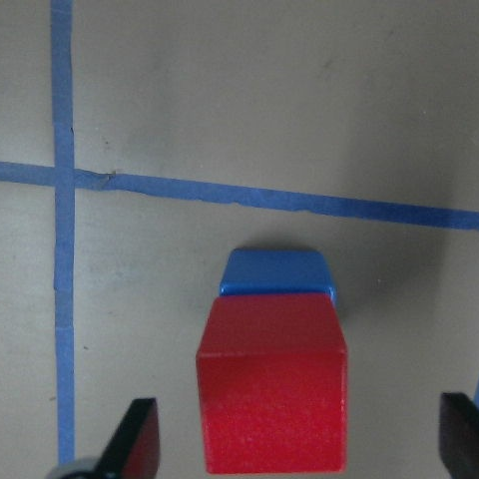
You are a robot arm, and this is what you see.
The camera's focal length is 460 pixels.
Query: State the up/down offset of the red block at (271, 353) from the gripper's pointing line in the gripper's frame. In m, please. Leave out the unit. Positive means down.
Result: -0.021
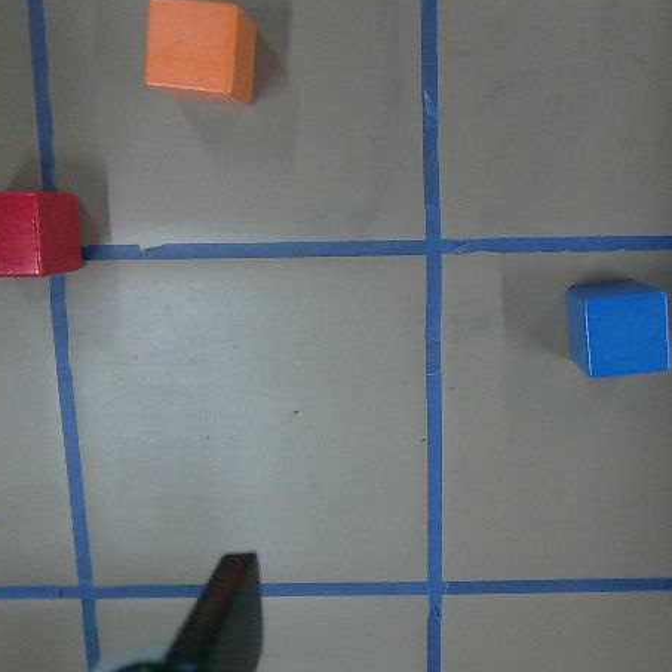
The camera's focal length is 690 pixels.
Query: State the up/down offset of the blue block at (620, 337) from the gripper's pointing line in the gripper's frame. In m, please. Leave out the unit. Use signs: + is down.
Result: -0.018
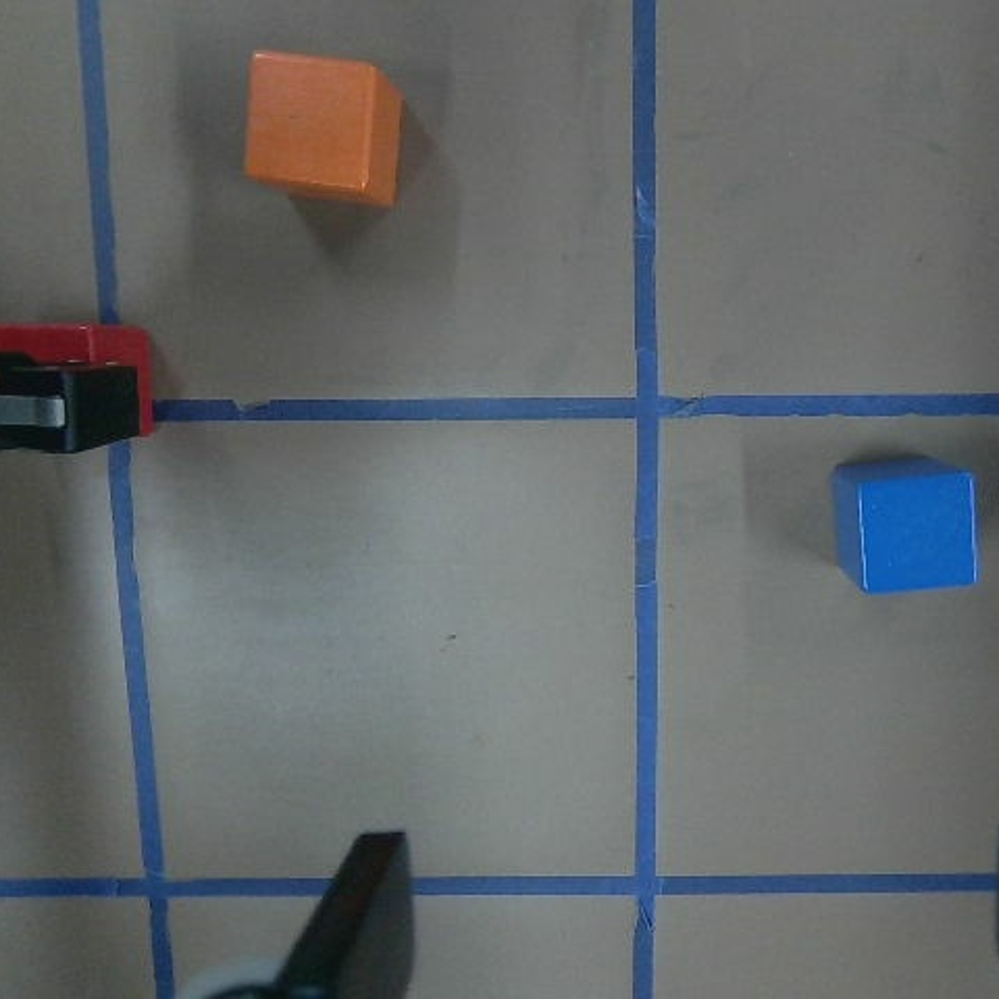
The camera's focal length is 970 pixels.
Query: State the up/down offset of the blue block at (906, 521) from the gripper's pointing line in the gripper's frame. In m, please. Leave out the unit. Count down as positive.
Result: -0.022
